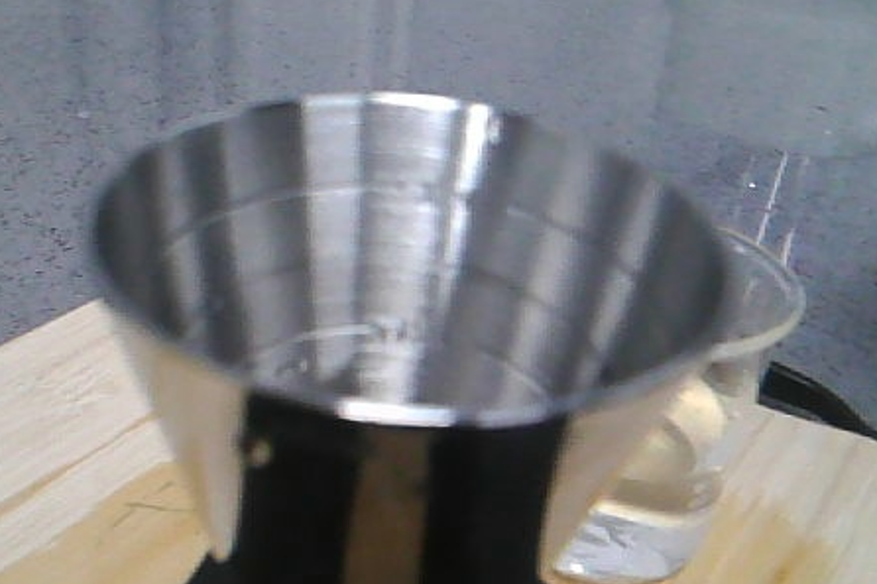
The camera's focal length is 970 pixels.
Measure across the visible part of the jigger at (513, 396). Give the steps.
Physical size ≈ 4.7 cm
Opposite edges: (196, 502), (719, 328)
Size in pixels = √((719 − 196)² + (502 − 328)²) = 551 px
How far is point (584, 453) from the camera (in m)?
0.068
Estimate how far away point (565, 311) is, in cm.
10.8
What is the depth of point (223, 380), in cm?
6.4
